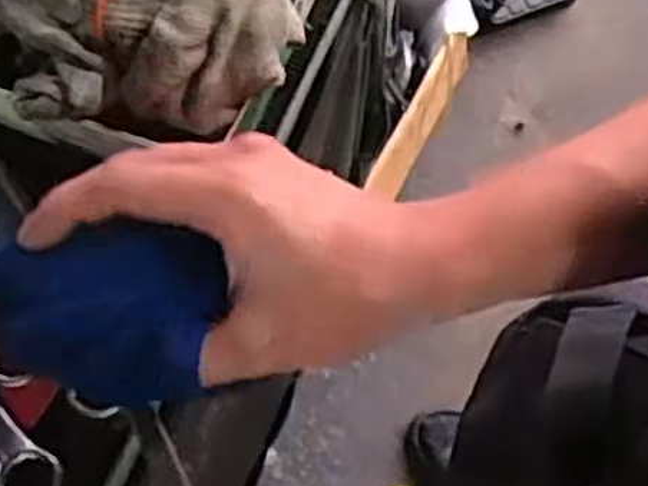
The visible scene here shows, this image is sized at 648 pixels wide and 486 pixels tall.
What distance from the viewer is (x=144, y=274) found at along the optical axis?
1.086ft

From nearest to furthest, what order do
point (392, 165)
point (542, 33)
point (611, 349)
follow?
point (611, 349), point (392, 165), point (542, 33)

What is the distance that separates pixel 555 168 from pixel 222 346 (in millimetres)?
144

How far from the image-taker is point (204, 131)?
0.44 meters

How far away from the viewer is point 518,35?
155.1cm

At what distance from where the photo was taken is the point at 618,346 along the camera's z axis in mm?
467

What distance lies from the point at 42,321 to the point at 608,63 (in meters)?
1.40

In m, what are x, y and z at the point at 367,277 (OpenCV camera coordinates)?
(0.015, 0.012, 0.340)

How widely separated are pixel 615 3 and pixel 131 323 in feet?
4.69

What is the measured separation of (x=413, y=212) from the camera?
36.8 cm

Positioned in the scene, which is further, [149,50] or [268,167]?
[149,50]

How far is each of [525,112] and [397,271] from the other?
125.1 cm

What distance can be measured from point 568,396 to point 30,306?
0.829 feet

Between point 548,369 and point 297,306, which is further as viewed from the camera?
point 548,369

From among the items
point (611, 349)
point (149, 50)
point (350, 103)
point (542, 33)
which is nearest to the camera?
point (149, 50)

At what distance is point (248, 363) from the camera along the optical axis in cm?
33.8

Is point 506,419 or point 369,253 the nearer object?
point 369,253

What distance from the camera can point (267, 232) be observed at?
0.33 metres

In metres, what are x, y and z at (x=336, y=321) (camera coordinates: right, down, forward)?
(0.004, 0.027, 0.337)

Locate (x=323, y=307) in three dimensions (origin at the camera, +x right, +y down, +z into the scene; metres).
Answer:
(0.000, 0.022, 0.335)

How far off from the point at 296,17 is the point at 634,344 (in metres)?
0.23

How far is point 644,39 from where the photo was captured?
5.164 feet

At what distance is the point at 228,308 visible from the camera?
1.099ft
